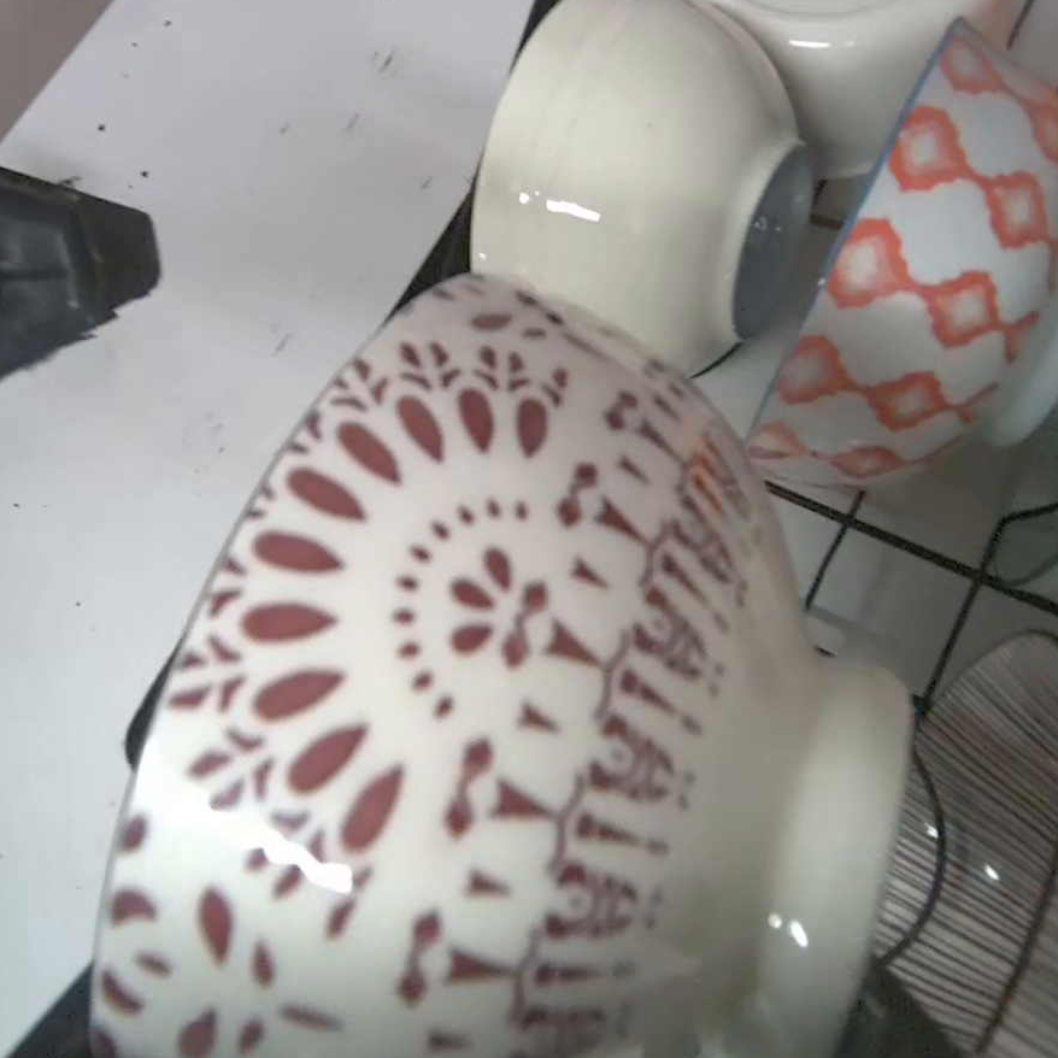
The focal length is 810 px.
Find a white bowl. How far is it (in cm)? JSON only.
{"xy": [647, 175], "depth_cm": 20.2}
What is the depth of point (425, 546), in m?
0.07
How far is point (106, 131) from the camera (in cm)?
47.1
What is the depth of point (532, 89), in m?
0.21
